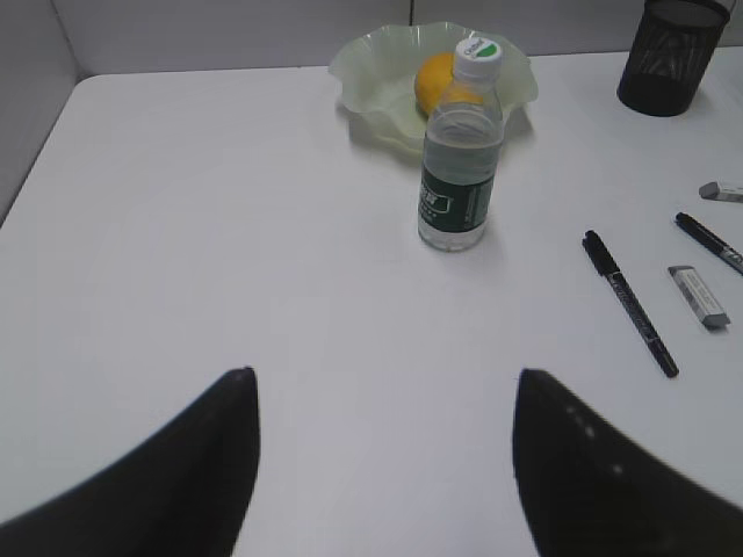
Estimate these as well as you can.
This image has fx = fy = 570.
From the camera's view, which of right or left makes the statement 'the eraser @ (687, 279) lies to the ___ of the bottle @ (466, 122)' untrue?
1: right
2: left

2

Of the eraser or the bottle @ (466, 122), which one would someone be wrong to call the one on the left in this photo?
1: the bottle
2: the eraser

2

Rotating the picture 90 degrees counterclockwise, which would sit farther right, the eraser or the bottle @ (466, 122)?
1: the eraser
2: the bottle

1

